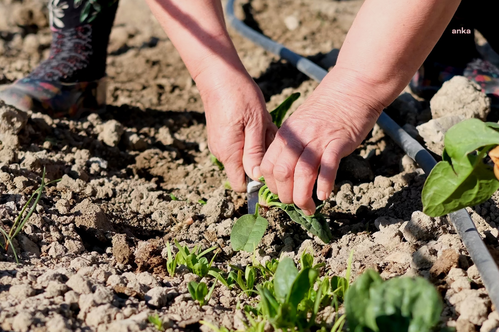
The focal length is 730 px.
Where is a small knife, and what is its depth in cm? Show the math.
Pixel: (252, 194)
Edge pixels: (252, 214), (253, 180)
Size in the image = sqrt((253 - 252)^2 + (214 - 180)^2) = 34 px
Actual size ≈ 4.4 cm
Depth = focal length * actual size / size in the image = 730 * 4.4 / 34 = 94.5 cm
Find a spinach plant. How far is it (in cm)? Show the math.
Pixel: (259, 225)
Edge pixels: (232, 227), (323, 216)
Size in the image = sqrt((323 - 232)^2 + (227 - 216)^2) = 92 px
Actual size ≈ 11.1 cm
Depth = focal length * actual size / size in the image = 730 * 11.1 / 92 = 88.1 cm
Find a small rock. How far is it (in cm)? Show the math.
Pixel: (460, 100)
Edge pixels: (431, 98), (490, 101)
Size in the image = sqrt((490 - 431)^2 + (101 - 98)^2) = 59 px
Actual size ≈ 8.6 cm
Depth = focal length * actual size / size in the image = 730 * 8.6 / 59 = 106.4 cm
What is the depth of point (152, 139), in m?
1.251
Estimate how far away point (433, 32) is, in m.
0.845
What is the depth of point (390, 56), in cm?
84.8
